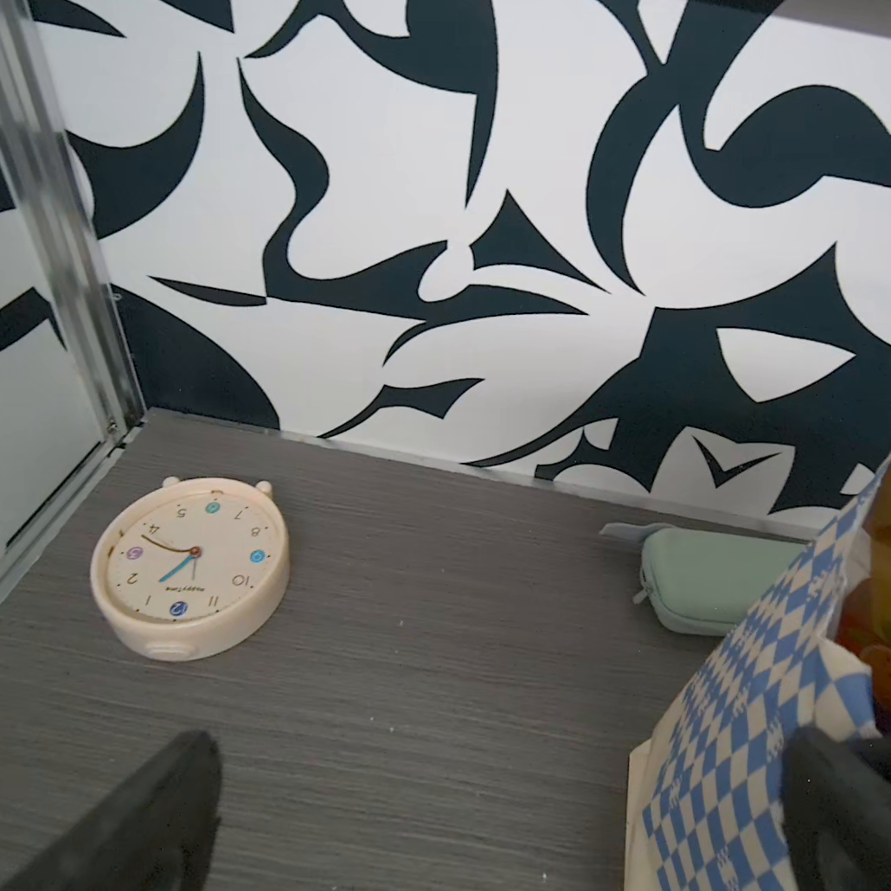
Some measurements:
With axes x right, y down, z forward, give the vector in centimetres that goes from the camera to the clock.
(-21.5, 7.9, 41.3)
